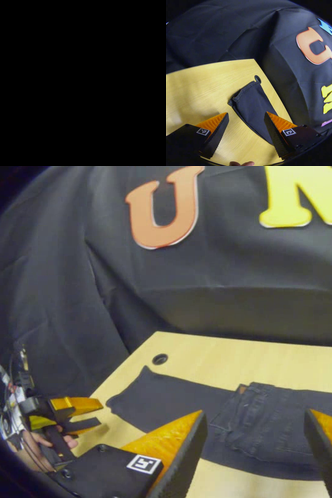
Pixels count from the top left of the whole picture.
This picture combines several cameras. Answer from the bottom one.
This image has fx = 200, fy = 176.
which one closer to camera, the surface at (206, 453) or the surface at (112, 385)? surface at (206, 453)
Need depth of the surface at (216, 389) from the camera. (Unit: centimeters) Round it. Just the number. 42
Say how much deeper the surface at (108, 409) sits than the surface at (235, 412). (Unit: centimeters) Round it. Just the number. 20
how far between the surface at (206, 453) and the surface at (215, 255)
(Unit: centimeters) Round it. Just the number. 49
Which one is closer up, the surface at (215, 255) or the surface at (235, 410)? surface at (235, 410)
